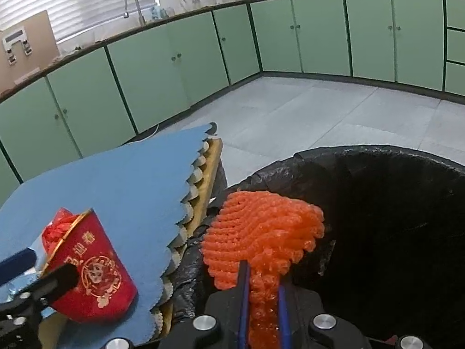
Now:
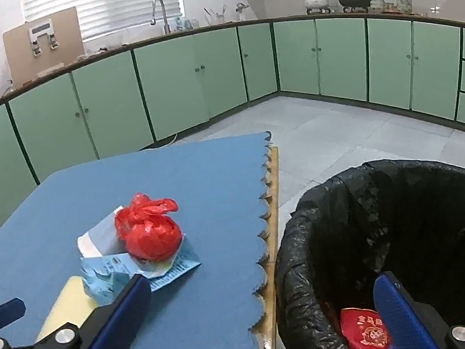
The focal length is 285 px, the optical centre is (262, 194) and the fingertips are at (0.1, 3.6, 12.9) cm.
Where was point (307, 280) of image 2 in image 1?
[191, 301]
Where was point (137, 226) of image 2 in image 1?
[53, 244]
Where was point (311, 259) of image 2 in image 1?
[202, 275]
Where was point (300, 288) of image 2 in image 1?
[182, 310]
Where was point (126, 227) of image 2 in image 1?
[48, 244]
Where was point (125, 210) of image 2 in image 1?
[50, 227]
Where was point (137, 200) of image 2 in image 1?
[59, 216]
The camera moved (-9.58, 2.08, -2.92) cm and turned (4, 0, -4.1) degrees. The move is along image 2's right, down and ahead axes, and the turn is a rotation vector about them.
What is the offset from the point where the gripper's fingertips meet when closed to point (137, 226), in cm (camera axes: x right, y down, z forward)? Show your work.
In image 1: (53, 244)
Lens distortion: too large to triangulate
Depth ≈ 25.3 cm
Right of the camera ≈ -12.0 cm
Down from the camera ≈ 3.1 cm
From the fingertips = (right, down, depth) - fingertips = (-12.0, 3.1, 25.3) - (0.1, 3.6, 12.9) = (-12.1, -0.5, 12.4) cm
Between the fingers? no
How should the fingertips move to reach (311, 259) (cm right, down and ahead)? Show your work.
In image 1: (202, 275)
Lens distortion: small
Without the rotation = (202, 275) rotated by (-4, 0, 4.1) degrees = (194, 292)
Parallax in x = 194 - 311 = -117 px
Pixels from centre = 194 - 262 = -68 px
Depth = (focal length × move right - pixels from centre × move ahead) / parallax = (285 × (-9.58) - (-68) × (-2.92)) / (-117) = (-2730.3 - 198.56) / (-117) = -2928.86 / (-117) = 25.0 cm
Right of the camera ≈ 4.4 cm
Down from the camera ≈ 5.9 cm
From the fingertips = (right, down, depth) - fingertips = (4.4, 5.9, 25.0) - (0.1, 3.6, 12.9) = (4.3, 2.3, 12.1) cm
Between the fingers? no
